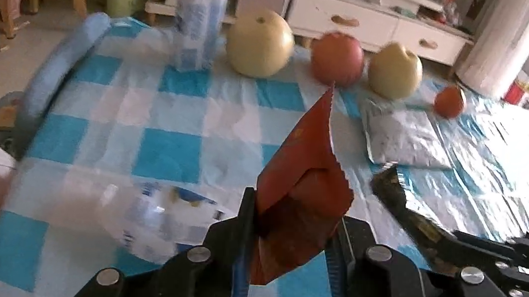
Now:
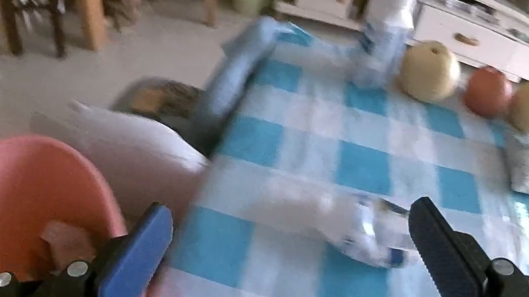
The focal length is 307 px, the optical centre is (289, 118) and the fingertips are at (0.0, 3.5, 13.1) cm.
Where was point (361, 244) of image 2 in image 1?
[143, 240]
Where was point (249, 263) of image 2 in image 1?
[41, 266]
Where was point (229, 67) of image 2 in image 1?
[44, 67]
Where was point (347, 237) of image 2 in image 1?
[127, 233]
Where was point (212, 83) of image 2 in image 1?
[29, 85]
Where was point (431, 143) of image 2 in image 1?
[258, 120]
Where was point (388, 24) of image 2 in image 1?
out of view
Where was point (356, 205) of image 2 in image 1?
[139, 196]
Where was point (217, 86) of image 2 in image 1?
[32, 88]
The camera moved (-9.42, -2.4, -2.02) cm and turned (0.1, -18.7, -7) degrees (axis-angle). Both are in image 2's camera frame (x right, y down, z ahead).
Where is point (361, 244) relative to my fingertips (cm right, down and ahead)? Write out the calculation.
Same point in image 1: (143, 240)
Lens distortion: too large to triangulate
Depth ≈ 20.4 cm
Right of the camera ≈ 5.2 cm
Down from the camera ≈ 9.1 cm
From the fingertips = (right, down, depth) - fingertips = (5.2, 9.1, 20.4) - (0.0, 3.5, 13.1) = (5.2, 5.6, 7.3) cm
Between the fingers? no
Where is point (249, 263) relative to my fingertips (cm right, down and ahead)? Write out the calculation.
Same point in image 1: (41, 266)
Lens distortion: too large to triangulate
Depth ≈ 20.4 cm
Right of the camera ≈ -2.9 cm
Down from the camera ≈ 10.5 cm
From the fingertips = (right, down, depth) - fingertips = (-2.9, 10.5, 20.4) - (0.0, 3.5, 13.1) = (-2.9, 7.0, 7.3) cm
Between the fingers? no
